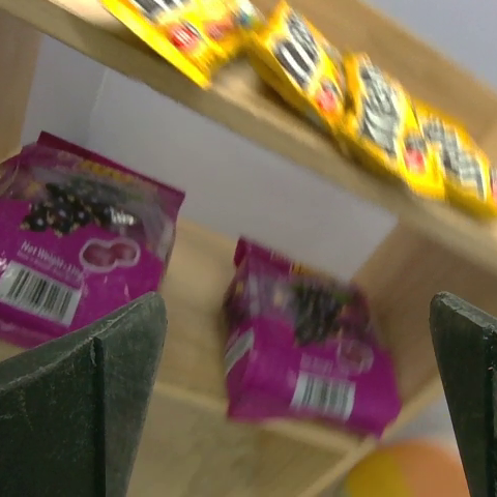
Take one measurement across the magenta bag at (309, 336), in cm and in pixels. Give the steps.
Physical size: about 12.5 cm
Edges: (230, 327), (378, 344)
Size in pixels = sqrt((378 - 230)^2 + (344 - 327)^2) = 149 px
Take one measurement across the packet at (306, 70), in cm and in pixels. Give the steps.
Physical size: about 5.5 cm
Edges: (260, 28), (342, 103)
Size in pixels = sqrt((342 - 260)^2 + (103 - 28)^2) = 111 px
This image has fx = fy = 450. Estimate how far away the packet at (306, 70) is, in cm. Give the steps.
Depth = focal length * physical size / size in pixels = 450 * 5.5 / 111 = 22.3 cm
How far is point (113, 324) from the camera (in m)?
0.110
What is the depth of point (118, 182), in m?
0.345
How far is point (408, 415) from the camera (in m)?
0.352
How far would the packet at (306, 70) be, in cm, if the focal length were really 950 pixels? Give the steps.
Depth = focal length * physical size / size in pixels = 950 * 5.5 / 111 = 47.1 cm
